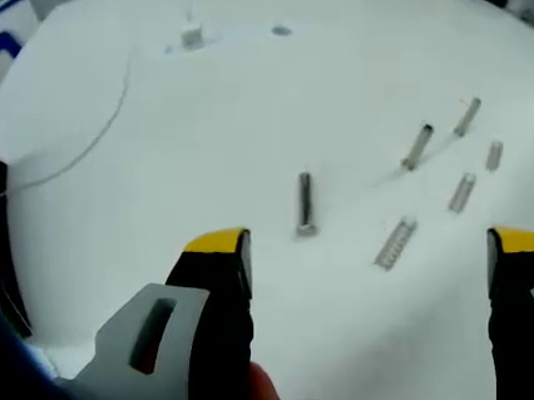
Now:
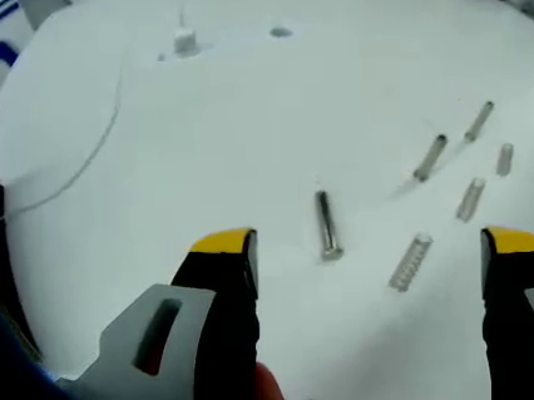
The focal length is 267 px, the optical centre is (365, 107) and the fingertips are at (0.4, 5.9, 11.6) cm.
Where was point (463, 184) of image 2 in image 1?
[454, 178]
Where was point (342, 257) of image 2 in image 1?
[321, 234]
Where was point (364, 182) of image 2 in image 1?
[353, 168]
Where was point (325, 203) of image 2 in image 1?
[307, 184]
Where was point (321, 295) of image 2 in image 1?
[304, 268]
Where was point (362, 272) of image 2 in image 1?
[344, 249]
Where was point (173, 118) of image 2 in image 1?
[178, 106]
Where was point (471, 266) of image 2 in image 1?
[462, 253]
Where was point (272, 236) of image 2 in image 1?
[257, 221]
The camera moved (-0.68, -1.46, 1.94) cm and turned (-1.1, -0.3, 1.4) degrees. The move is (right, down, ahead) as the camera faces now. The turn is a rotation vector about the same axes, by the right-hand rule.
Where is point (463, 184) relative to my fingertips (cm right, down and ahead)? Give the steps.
Same point in image 1: (454, 178)
Lens distortion: too large to triangulate
Estimated depth ≈ 27.1 cm
Right of the camera ≈ 10.8 cm
Down from the camera ≈ 8.5 cm
Offset = (right, down, depth) − fingertips = (10.8, 8.5, 27.1) − (0.4, 5.9, 11.6) = (10.4, 2.6, 15.5) cm
Would the fingertips close on that exact spot? no
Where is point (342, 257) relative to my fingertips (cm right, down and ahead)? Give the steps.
Same point in image 1: (321, 234)
Lens distortion: too large to triangulate
Estimated depth ≈ 18.6 cm
Right of the camera ≈ -1.8 cm
Down from the camera ≈ 11.8 cm
Offset = (right, down, depth) − fingertips = (-1.8, 11.8, 18.6) − (0.4, 5.9, 11.6) = (-2.2, 5.9, 7.0) cm
Would the fingertips close on that exact spot? no
